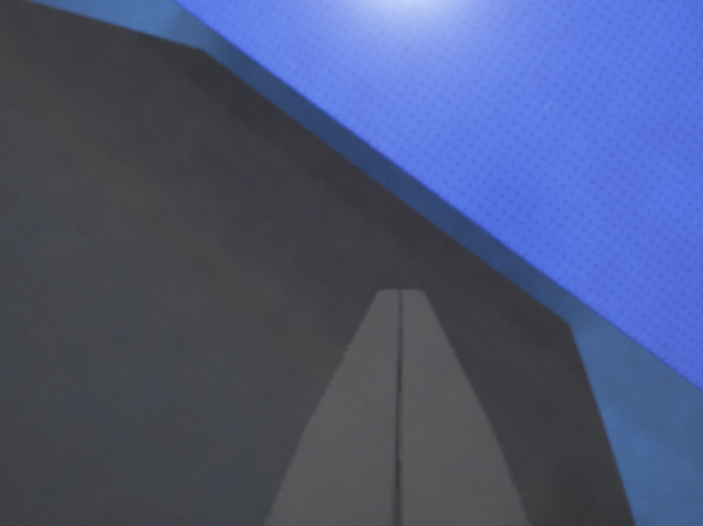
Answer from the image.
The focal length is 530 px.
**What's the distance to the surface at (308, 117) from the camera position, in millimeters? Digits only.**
1412

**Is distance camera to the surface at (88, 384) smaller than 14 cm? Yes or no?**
No

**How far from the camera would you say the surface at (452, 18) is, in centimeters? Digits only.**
40.5

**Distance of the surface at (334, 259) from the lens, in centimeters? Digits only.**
77.0

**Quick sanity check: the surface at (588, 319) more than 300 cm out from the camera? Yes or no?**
No

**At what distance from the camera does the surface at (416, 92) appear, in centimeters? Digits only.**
42.8

